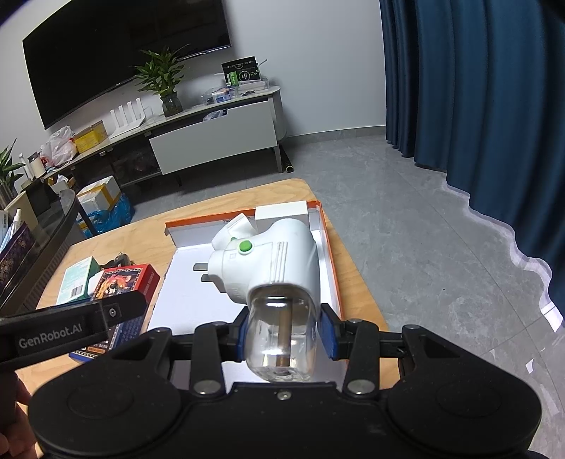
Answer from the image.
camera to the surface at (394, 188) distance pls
around 113.8 centimetres
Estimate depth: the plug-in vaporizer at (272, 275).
around 11.6 centimetres
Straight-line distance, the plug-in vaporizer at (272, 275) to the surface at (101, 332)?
around 8.9 centimetres
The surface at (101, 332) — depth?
around 10.0 centimetres
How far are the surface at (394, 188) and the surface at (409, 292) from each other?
around 61.0 centimetres
